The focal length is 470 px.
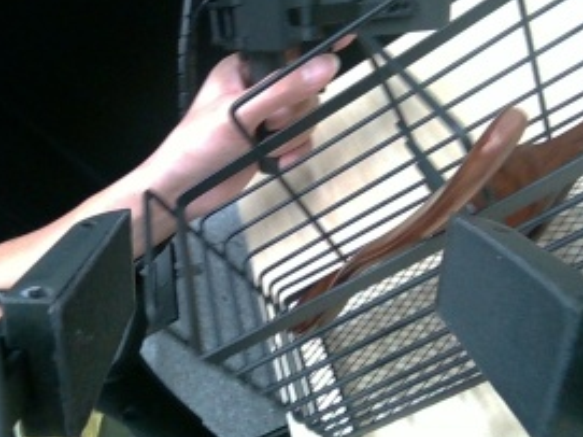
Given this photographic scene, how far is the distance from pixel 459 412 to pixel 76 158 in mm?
1127

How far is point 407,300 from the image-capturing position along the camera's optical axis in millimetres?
265

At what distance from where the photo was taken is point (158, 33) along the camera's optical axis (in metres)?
0.972

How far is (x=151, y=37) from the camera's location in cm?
97.6

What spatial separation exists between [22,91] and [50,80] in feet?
0.237

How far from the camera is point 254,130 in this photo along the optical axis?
0.880 ft

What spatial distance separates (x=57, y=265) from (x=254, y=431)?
1.055 meters

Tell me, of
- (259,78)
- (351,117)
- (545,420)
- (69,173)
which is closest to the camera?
(545,420)

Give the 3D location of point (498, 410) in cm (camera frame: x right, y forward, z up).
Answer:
(8.9, 21.7, -8.3)

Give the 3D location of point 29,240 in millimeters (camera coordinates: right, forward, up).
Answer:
(-184, 309, -15)

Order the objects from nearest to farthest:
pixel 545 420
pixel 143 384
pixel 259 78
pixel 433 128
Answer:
pixel 545 420
pixel 259 78
pixel 433 128
pixel 143 384

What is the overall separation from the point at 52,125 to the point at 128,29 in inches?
12.29

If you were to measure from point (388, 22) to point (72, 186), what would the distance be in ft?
3.733

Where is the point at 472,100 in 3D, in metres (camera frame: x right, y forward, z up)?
(0.119, 0.322, 0.079)

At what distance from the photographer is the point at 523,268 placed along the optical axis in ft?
0.262

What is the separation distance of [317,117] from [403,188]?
5.34 inches

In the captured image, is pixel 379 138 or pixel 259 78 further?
pixel 379 138

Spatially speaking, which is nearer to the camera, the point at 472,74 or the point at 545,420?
the point at 545,420

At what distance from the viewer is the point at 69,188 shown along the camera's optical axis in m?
1.166

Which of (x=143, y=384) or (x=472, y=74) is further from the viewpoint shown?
(x=143, y=384)

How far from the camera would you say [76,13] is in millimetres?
906

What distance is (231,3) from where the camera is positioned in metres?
0.235

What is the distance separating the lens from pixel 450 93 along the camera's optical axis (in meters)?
0.336
